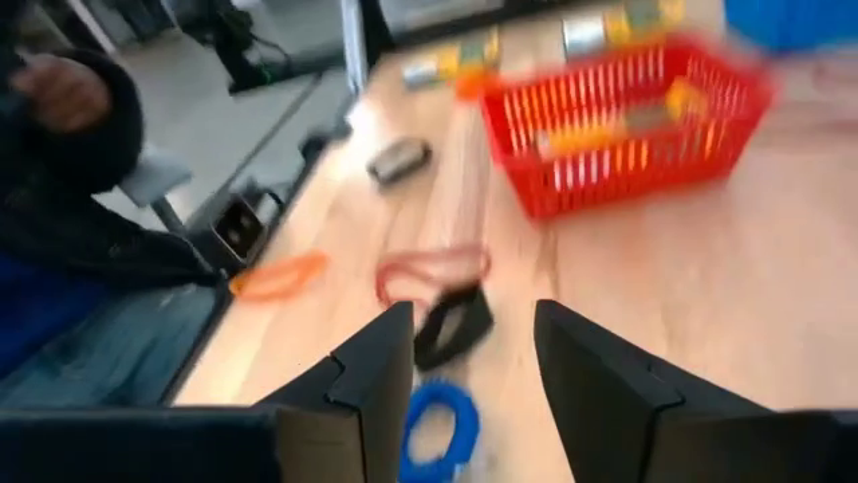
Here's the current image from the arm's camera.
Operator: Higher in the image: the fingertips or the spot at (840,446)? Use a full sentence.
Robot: In the image, the fingertips appear higher than the spot at (840,446).
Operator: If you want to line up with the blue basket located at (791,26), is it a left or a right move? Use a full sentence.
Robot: With the gripper as reference, the blue basket located at (791,26) sits to the right.
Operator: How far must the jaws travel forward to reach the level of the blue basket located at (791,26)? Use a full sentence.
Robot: For the fingertips to be even with the blue basket located at (791,26), the arm must advance 10.7 inches.
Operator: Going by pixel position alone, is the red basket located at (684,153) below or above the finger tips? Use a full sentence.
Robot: In the image, the red basket located at (684,153) is above the finger tips.
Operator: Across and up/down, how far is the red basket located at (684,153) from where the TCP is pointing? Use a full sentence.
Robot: In the plane normal to the approach direction, the tool must move to align with the red basket located at (684,153) by 5.3 inches right and 0.7 inches up.
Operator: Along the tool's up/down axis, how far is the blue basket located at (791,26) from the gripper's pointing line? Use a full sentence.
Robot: Looking through the wrist camera, the vertical separation between the gripper's forward line and the blue basket located at (791,26) is 3.8 inches up.
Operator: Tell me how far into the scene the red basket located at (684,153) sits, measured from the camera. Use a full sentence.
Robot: The image puts the red basket located at (684,153) at a depth of 9.8 inches.
